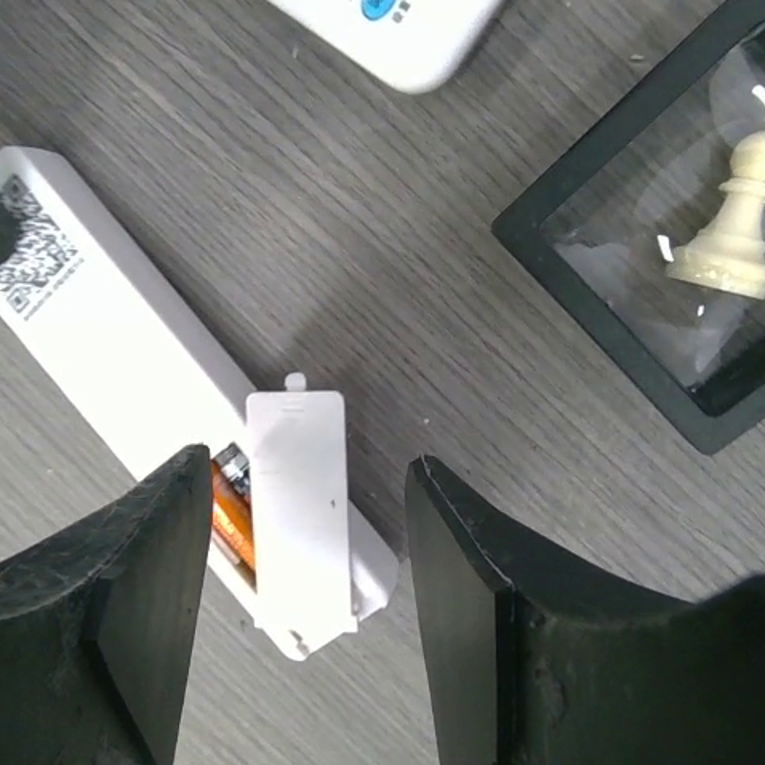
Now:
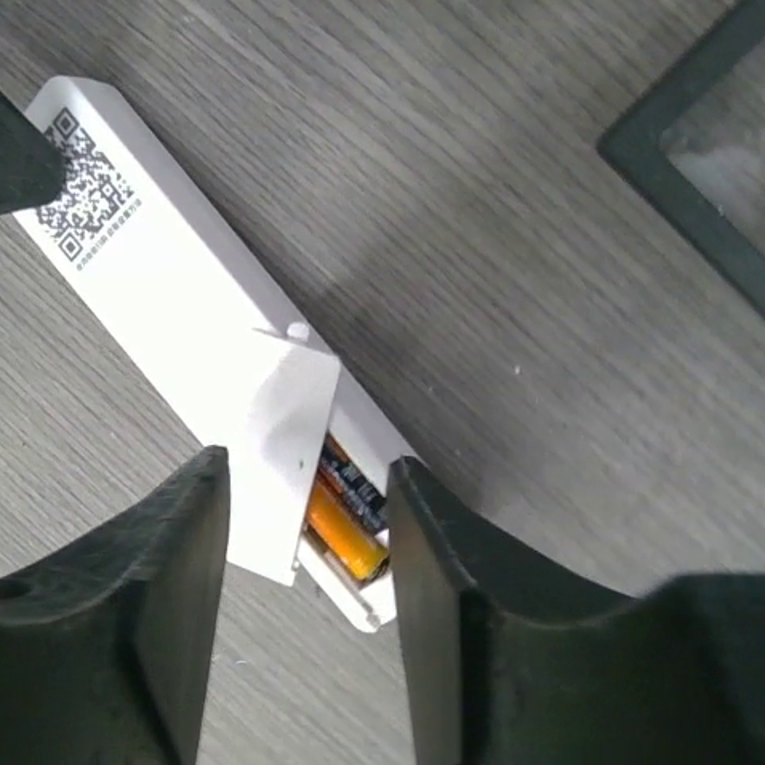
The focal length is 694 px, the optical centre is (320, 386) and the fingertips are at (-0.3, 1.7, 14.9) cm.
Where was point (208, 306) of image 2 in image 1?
[145, 355]
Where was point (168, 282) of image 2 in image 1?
[108, 333]
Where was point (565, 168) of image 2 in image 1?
[468, 245]
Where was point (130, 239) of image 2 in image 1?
[74, 293]
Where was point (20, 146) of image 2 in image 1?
out of view
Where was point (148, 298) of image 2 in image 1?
[88, 347]
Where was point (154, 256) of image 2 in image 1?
[96, 308]
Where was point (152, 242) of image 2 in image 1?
[95, 295]
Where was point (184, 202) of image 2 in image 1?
[125, 259]
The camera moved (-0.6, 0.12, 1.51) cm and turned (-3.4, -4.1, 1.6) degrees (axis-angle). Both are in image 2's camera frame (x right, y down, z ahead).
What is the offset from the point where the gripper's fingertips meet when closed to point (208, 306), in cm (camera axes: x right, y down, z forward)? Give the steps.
In image 1: (145, 355)
Lens distortion: small, but the point shifts too little to triangulate reliably
Depth ≈ 15.8 cm
Right of the camera = (x - centre x) * depth / focal length = (208 - 320) * 15.8 / 694 = -2.5 cm
Down from the camera = (y - centre y) * depth / focal length = (306 - 386) * 15.8 / 694 = -1.8 cm
Offset = (right, down, depth) - fingertips = (-2.5, -1.8, 15.8) - (-0.3, 1.7, 14.9) = (-2.2, -3.5, 0.9) cm
If I closed now, would that point be between the fingertips? no
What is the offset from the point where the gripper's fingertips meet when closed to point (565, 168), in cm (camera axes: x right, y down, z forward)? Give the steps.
In image 1: (468, 245)
Lens distortion: small
Without the rotation = (468, 245) rotated by (3.4, 4.1, -1.6) degrees = (519, 194)
Parallax in x = 519 - 565 = -46 px
Pixels from centre = 519 - 320 = 199 px
Depth = (focal length * move right - pixels from centre * move ahead) / parallax = (694 * (-0.6) - 199 * 1.51) / (-46) = (-416.4 - 300.49) / (-46) = -716.89 / (-46) = 15.6 cm
Right of the camera = (x - centre x) * depth / focal length = (565 - 320) * 15.6 / 694 = 5.5 cm
Down from the camera = (y - centre y) * depth / focal length = (168 - 386) * 15.6 / 694 = -4.9 cm
Offset = (right, down, depth) - fingertips = (5.5, -4.9, 15.6) - (-0.3, 1.7, 14.9) = (5.8, -6.6, 0.7) cm
If I closed now, would that point be between the fingertips? no
